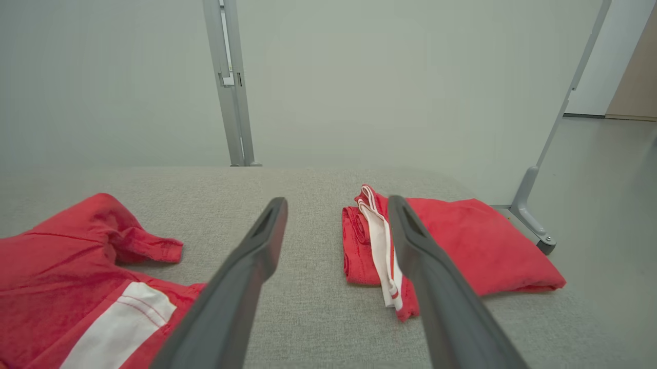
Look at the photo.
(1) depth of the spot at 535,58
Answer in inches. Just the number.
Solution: 27.6
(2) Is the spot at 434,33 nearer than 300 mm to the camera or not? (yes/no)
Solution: no
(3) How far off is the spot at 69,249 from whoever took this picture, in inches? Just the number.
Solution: 7.1
